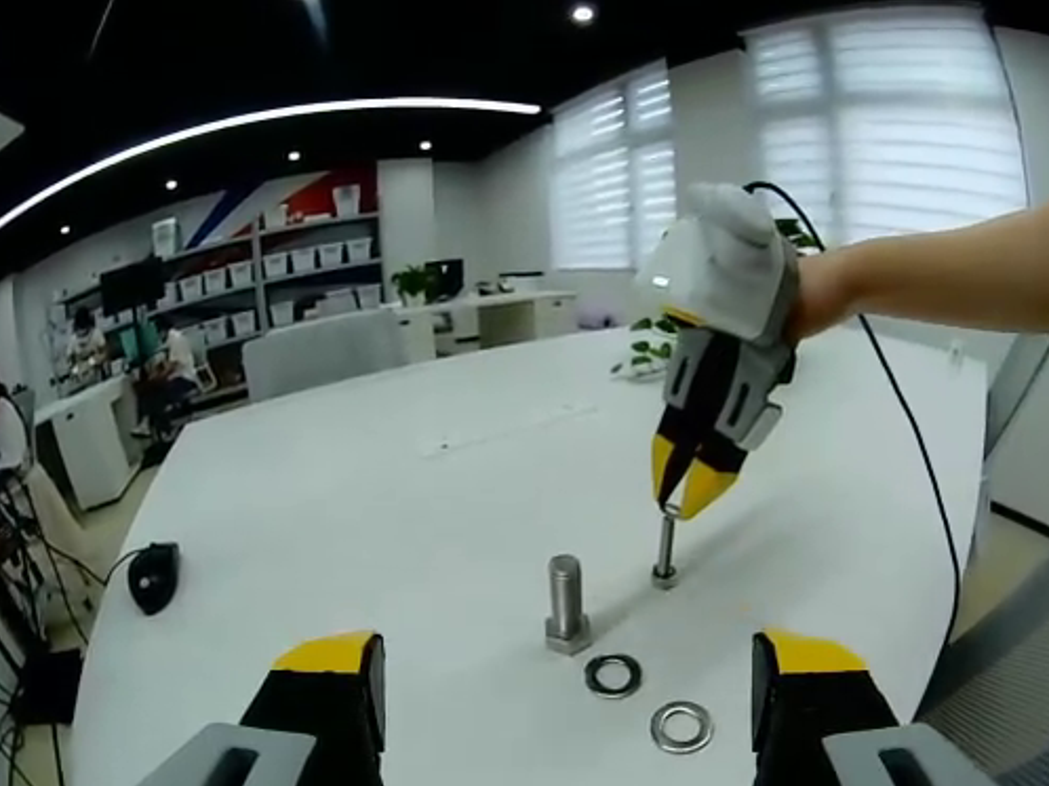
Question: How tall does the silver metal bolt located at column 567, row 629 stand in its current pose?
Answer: It's 66 mm tall.

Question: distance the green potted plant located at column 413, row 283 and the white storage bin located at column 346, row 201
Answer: Around 1758 mm, point to point.

